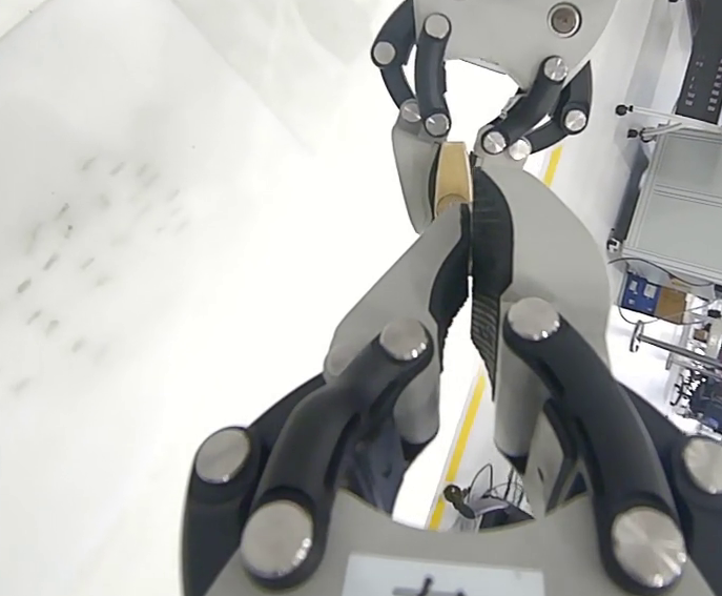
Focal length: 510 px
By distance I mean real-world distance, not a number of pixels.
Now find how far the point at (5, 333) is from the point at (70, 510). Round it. 11 centimeters.
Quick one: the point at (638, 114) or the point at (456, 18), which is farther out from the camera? The point at (638, 114).
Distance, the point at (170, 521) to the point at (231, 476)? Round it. 32 centimeters.
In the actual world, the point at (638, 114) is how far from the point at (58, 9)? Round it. 341 centimeters.
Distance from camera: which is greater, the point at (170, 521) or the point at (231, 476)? The point at (170, 521).
